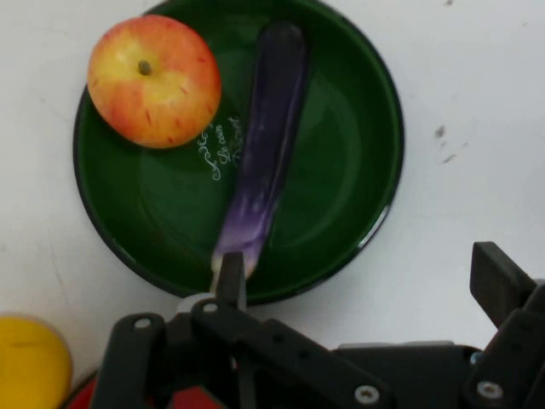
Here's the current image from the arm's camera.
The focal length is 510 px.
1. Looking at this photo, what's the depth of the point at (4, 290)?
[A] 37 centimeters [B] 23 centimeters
[A]
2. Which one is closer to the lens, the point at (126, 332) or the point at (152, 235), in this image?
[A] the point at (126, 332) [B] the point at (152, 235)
[A]
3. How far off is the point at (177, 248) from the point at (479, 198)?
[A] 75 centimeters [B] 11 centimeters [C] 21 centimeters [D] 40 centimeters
[C]
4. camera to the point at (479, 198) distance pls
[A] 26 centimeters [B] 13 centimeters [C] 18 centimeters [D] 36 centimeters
[D]
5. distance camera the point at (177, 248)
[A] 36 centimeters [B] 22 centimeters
[A]
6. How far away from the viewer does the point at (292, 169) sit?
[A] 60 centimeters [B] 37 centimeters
[B]
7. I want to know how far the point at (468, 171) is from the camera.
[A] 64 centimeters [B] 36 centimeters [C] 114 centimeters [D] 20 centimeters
[B]
